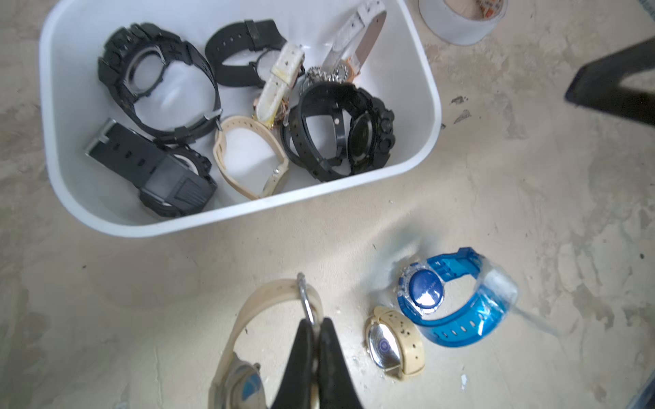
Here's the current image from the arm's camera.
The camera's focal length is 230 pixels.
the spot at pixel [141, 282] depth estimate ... 17.3 centimeters
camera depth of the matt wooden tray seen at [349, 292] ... No matt wooden tray in view
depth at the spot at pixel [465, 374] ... 19.1 centimeters
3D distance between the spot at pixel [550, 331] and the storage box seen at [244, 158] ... 31.0 centimeters
